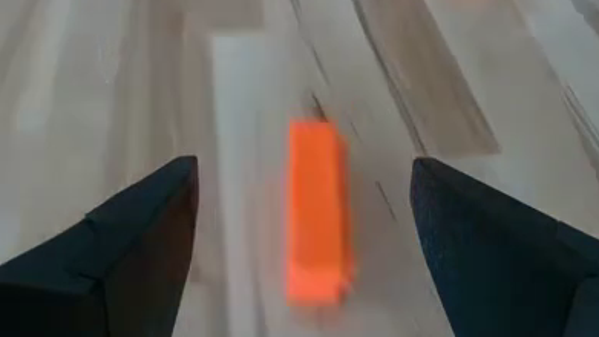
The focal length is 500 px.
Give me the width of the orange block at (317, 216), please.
2.2 cm
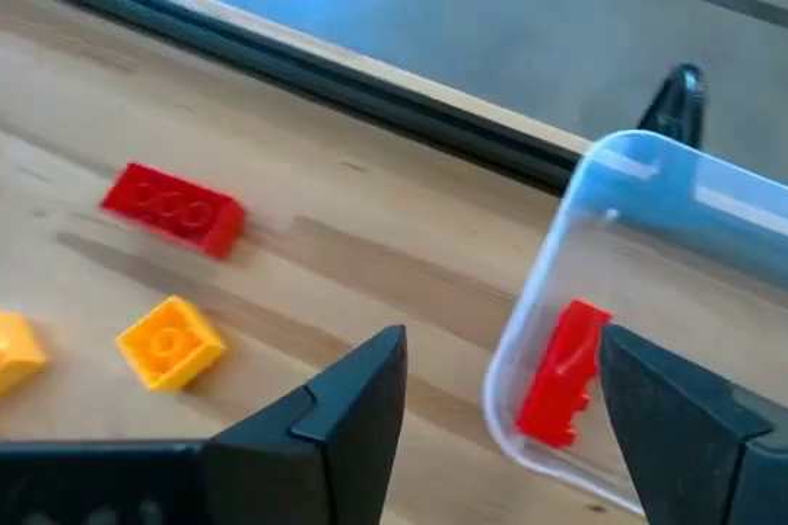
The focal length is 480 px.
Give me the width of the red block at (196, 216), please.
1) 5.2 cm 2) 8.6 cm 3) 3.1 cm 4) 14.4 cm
3
